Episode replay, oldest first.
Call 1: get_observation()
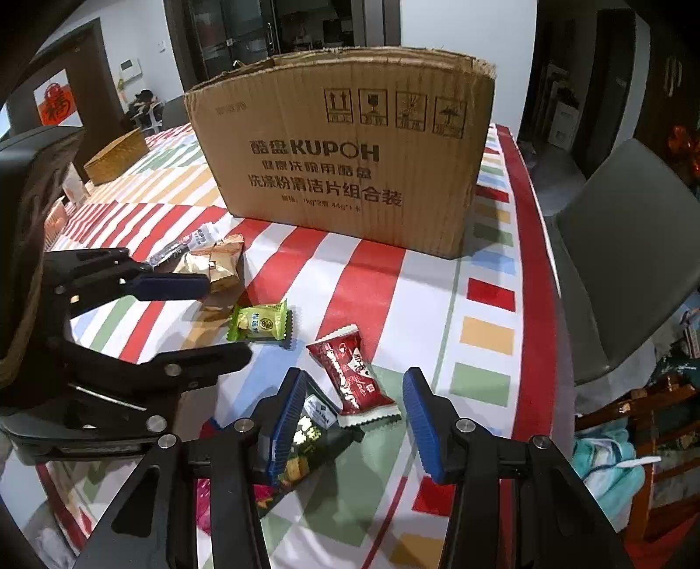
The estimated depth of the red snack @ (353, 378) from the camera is 14 cm.
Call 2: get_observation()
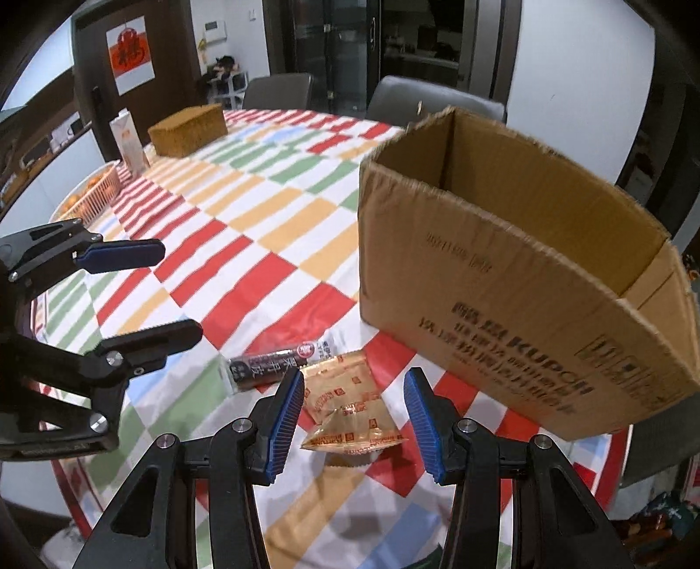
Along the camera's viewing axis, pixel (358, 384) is 18 cm out.
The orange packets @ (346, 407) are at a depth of 16 cm.
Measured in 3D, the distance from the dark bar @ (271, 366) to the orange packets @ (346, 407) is 7 cm.
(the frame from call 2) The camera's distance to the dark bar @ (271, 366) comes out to 20 cm.
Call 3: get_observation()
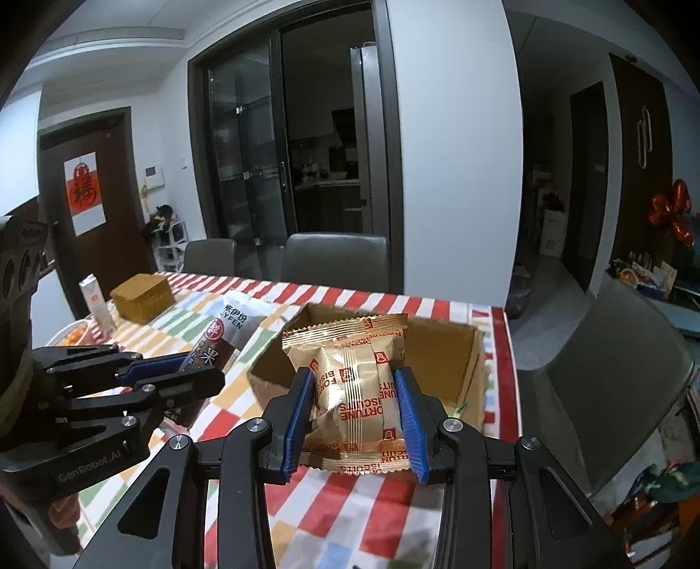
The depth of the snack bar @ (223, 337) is 14 cm.
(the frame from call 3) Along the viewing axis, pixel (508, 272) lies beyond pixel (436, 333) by 93 cm.
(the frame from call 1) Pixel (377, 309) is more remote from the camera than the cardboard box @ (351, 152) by 3 cm.
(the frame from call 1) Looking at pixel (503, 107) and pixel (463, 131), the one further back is pixel (503, 107).
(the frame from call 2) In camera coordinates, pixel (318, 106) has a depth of 152 cm.
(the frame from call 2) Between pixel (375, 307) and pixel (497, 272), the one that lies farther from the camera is pixel (375, 307).
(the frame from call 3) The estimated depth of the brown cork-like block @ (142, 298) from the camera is 62 cm.
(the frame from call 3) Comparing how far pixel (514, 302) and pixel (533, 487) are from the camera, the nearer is pixel (533, 487).
